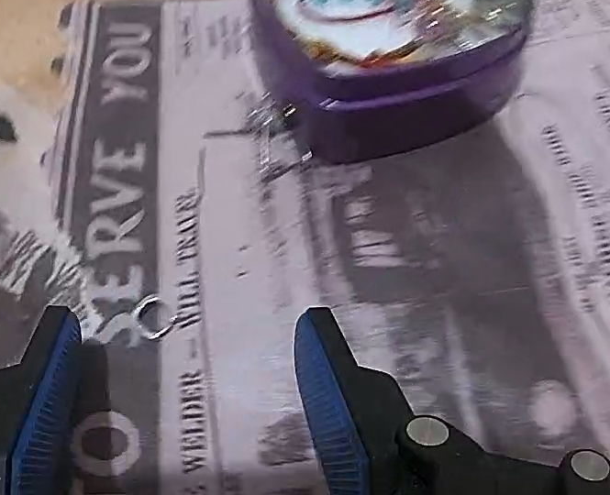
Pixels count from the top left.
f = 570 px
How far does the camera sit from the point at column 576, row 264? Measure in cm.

15.1 cm

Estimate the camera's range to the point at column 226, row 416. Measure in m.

0.122 m

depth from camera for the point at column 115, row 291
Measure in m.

0.136 m

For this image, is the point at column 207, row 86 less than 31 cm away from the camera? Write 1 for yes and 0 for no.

1

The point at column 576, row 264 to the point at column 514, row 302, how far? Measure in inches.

1.0 in

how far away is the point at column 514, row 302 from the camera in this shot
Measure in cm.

14.3 cm

